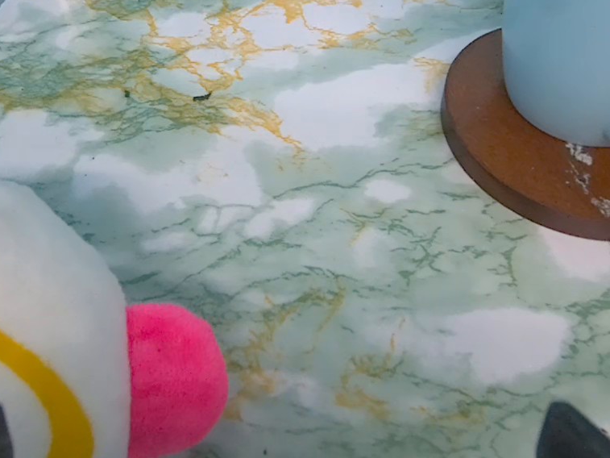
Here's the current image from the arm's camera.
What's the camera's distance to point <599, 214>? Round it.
approx. 22 centimeters
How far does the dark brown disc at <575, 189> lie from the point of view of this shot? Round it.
approx. 22 centimeters
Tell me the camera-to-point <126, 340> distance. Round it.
approx. 16 centimeters
